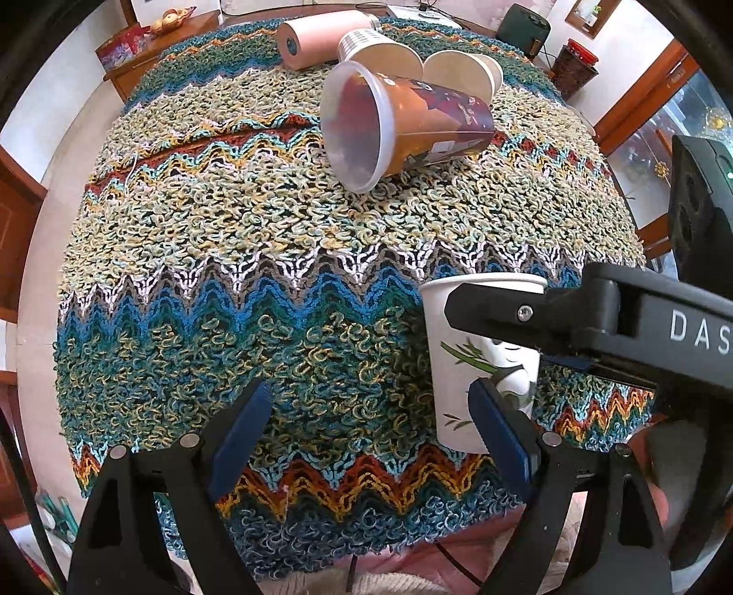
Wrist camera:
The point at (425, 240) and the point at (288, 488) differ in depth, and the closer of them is the point at (288, 488).
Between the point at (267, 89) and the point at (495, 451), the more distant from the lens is the point at (267, 89).
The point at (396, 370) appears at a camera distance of 0.171 m.
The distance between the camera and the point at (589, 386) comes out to 0.183 m.
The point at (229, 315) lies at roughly 0.167 m from the camera.
